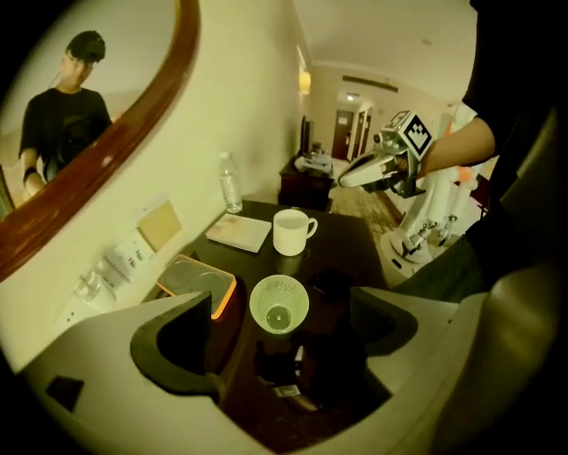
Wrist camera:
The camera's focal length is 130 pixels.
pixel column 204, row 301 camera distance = 8.2 cm
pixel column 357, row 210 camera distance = 182.6 cm
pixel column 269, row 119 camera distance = 75.4 cm
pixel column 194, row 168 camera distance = 34.6 cm
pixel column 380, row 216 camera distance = 170.6 cm
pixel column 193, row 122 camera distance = 28.8 cm
